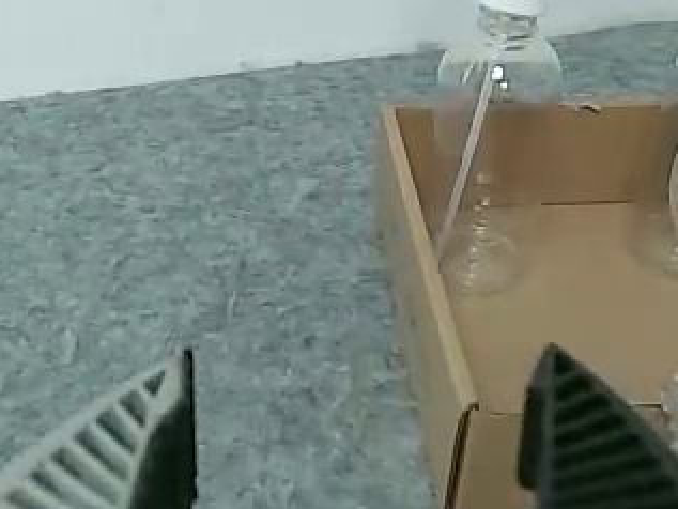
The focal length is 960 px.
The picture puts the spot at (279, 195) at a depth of five hundred five millimetres.
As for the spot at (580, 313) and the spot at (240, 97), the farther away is the spot at (240, 97).
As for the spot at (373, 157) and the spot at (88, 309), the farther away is the spot at (373, 157).
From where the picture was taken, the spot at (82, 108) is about five hundred fifty-six millimetres away.
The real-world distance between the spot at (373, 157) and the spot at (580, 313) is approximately one hundred forty-eight millimetres.
